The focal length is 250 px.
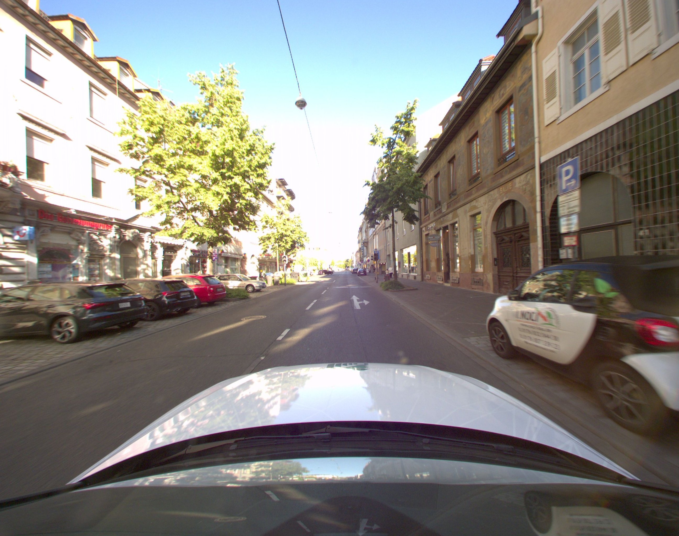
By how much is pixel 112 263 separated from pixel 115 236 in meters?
1.42

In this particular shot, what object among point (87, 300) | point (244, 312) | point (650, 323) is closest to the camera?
point (650, 323)

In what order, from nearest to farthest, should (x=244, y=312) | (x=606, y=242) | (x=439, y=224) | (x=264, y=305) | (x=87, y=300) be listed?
(x=87, y=300) → (x=606, y=242) → (x=244, y=312) → (x=264, y=305) → (x=439, y=224)

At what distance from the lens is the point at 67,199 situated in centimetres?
1161

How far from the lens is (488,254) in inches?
454

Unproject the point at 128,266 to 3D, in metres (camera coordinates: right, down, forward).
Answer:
(-12.88, 0.01, 15.17)

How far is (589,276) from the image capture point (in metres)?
2.74

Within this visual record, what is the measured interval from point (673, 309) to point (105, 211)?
19.4m

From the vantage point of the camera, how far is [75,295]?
239 inches

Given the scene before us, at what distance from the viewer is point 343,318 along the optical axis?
7.71 metres

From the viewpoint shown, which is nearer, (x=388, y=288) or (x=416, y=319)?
(x=416, y=319)

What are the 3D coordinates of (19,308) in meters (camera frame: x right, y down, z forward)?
(-7.76, 0.98, 6.07)

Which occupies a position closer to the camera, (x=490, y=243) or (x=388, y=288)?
(x=490, y=243)

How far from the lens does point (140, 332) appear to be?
6.87 metres

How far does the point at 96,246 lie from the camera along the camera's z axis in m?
13.1

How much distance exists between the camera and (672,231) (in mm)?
5021

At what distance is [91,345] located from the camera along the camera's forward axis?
580 centimetres

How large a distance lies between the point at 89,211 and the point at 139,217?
261 centimetres

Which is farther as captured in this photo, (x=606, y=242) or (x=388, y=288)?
(x=388, y=288)

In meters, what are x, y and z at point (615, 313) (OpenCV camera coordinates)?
(2.54, 0.43, 2.37)

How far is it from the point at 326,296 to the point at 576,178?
10.9 m

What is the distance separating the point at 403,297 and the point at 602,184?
7832mm

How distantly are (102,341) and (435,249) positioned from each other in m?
17.6
